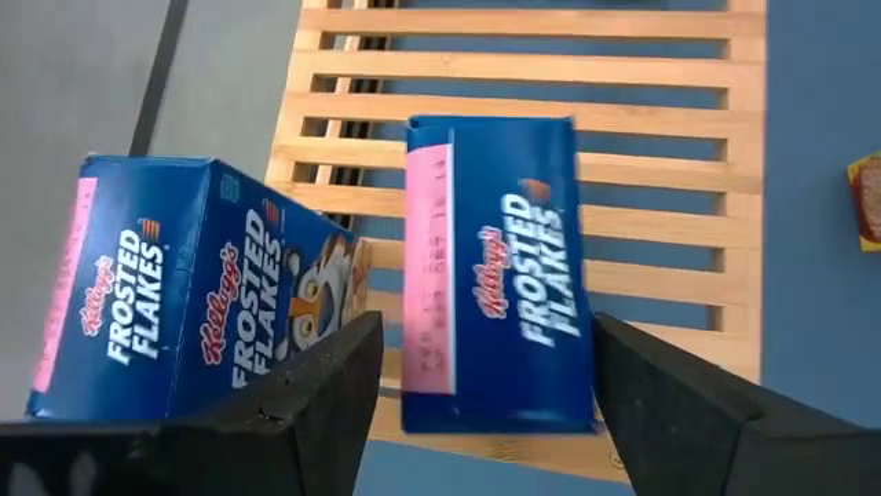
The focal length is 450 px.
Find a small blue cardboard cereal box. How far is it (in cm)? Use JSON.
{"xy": [212, 277], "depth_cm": 11.7}
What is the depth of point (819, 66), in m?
0.376
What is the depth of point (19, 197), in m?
1.496
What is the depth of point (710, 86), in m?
0.220
